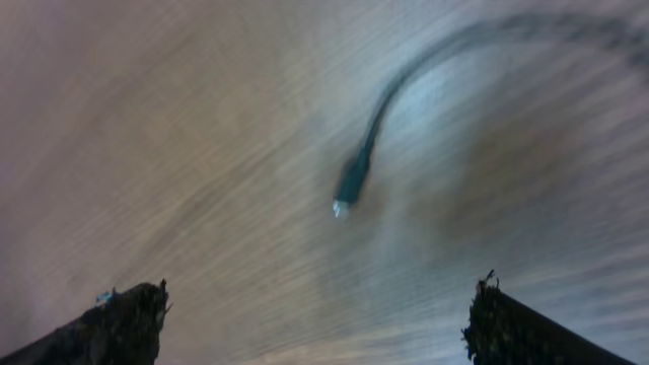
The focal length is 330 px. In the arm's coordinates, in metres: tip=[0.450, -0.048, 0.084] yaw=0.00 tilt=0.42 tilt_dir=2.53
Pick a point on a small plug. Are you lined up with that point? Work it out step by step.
Small plug: pixel (357, 167)
Going straight down, the gripper lands at: (378, 216)
Error right in the picture ~ -0.012 m
Error up in the picture ~ 0.026 m
Picture right, in the arm's axes = (cos(yaw), sin(yaw)) = (cos(0.00), sin(0.00)) = (1.000, 0.000)
Picture up, in the arm's axes = (-sin(yaw), cos(yaw)) = (0.000, 1.000)
Move = error right * picture right + error up * picture up = -0.012 * (1.000, 0.000) + 0.026 * (0.000, 1.000) = (-0.012, 0.026) m
New position = tip + move = (0.450, -0.048) + (-0.012, 0.026) = (0.438, -0.022) m
Distance to move = sqrt((-0.012)**2 + 0.026**2) = 0.029 m
Lined up (within 0.02 m)? 0.029 >= 0.02, so no
